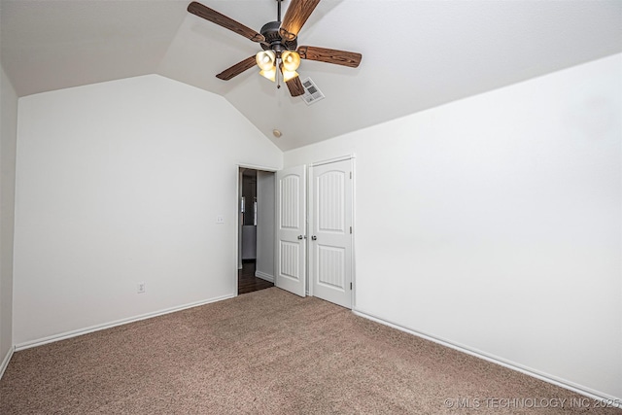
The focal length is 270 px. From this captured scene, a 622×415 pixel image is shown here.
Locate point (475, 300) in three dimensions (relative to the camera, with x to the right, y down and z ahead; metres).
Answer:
(1.50, 0.85, 2.43)

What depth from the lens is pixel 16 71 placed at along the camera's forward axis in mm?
2146

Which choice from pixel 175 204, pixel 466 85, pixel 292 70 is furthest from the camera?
pixel 175 204

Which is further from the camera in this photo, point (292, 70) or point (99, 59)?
point (99, 59)

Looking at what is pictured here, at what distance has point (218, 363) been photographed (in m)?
2.29

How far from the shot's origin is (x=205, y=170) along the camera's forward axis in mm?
3762

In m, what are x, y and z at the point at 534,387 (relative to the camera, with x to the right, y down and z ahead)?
(1.66, 1.34, 1.98)

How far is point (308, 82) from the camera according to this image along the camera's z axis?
3.04 metres

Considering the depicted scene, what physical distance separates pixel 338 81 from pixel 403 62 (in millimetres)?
720

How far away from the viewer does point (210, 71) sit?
128 inches

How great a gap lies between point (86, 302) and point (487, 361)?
401 centimetres

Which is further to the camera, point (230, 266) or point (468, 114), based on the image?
point (230, 266)

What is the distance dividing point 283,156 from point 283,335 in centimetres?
296

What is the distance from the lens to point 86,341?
105 inches

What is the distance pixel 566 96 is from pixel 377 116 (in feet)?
5.27

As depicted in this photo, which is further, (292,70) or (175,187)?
(175,187)

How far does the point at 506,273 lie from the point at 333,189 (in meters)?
2.17

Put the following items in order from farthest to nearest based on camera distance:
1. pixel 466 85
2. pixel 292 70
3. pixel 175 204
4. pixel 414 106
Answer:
pixel 175 204, pixel 414 106, pixel 466 85, pixel 292 70

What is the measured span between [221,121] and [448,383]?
400cm

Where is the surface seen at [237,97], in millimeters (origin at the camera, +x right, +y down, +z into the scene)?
(-1055, -1579, 3818)

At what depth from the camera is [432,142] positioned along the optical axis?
2725mm

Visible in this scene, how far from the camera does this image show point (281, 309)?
11.6ft

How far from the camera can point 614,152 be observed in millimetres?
1796
